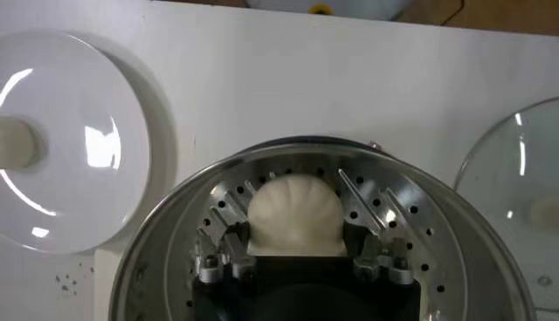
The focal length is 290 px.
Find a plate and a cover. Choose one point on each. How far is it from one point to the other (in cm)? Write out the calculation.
Plate: at (79, 192), depth ~ 43.4 cm
Cover: at (516, 209), depth ~ 38.8 cm
Offset in the image plane ~ 63.3 cm
Depth offset = 43.4 - 38.8 = 4.6 cm
Distance = sqrt(offset in the image plane**2 + depth offset**2) = sqrt(63.3**2 + 4.6**2) = 63.5 cm
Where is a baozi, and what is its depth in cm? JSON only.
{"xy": [295, 214], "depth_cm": 22.6}
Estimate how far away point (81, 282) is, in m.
0.457
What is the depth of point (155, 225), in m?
0.211
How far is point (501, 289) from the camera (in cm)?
19.8
